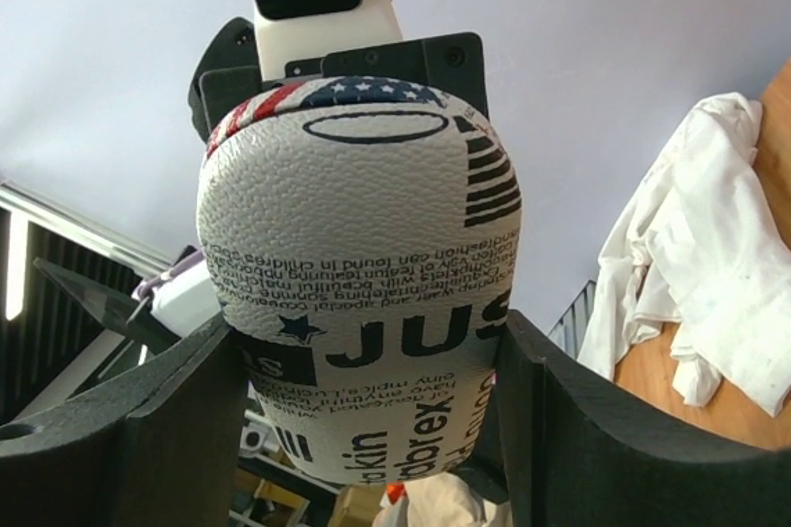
To get my fingers lined up with the white cloth at (701, 268), which way and how far do I move sideways? Round it. Answer: right by 10 in
Approach-axis distance from fingertips to the white cloth at (701, 268), please. Round it. Answer: about 9 in
